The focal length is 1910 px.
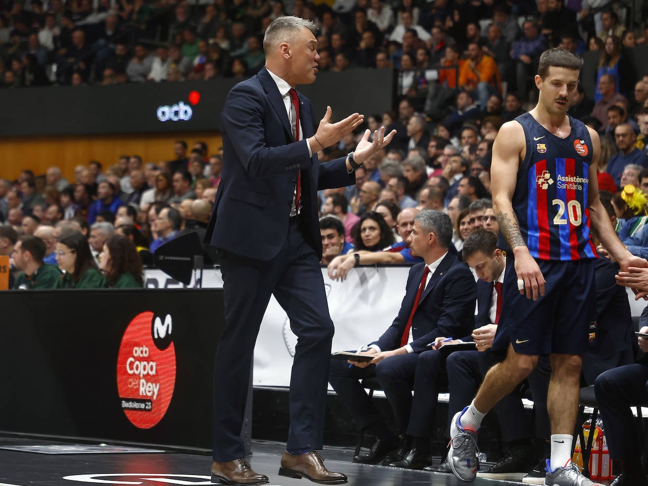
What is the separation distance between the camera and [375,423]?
1227 cm

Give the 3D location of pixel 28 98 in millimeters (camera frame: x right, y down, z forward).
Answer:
(-5830, -2842, 37657)

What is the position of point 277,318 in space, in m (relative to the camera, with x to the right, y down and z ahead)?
(-0.37, 0.60, 15.24)

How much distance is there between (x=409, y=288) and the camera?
42.3 ft

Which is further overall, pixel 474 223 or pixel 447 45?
pixel 447 45

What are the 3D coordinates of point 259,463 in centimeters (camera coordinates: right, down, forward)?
(-37, 126, 1092)

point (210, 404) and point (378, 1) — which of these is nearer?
point (210, 404)

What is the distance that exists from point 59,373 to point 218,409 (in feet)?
15.4

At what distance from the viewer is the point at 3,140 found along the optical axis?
3979 cm

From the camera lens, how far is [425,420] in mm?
11552

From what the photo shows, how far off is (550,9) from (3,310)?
48.2 ft

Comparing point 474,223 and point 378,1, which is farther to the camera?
point 378,1

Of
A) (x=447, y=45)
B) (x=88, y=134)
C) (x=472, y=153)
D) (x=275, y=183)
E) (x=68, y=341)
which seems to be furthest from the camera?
(x=88, y=134)

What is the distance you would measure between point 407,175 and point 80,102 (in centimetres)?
1582

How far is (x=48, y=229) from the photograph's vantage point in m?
23.2

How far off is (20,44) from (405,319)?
27473mm

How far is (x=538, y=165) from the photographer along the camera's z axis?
9112mm

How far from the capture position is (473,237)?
11847mm

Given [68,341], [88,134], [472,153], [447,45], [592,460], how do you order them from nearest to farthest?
1. [592,460]
2. [68,341]
3. [472,153]
4. [447,45]
5. [88,134]

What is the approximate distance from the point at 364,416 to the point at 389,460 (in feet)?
1.78

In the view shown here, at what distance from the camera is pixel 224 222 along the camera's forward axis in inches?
335

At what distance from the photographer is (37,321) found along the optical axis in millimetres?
13464

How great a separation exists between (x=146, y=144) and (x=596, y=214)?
27774 mm
